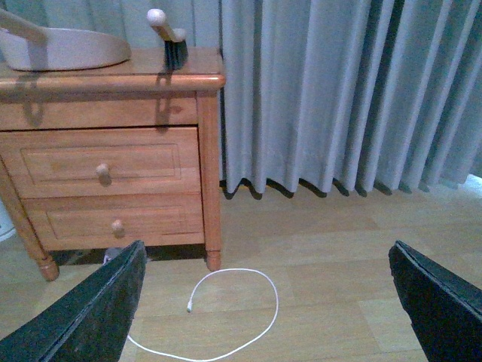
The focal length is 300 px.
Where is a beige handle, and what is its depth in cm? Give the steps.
Position in the image: (102, 171)
Edge pixels: (100, 164), (108, 185)
Apparent size = sqrt((108 - 100)^2 + (185 - 164)^2) = 22 px
Physical size: about 4.4 cm
Distance = focal length * physical size / apparent size = 300 * 4.4 / 22 = 60.0 cm
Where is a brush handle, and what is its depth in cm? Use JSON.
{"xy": [169, 35], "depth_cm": 54.8}
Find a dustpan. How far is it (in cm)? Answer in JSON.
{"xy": [31, 47], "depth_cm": 50.1}
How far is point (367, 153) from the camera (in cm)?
100.4
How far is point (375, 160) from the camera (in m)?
1.004
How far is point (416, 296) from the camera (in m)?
0.087
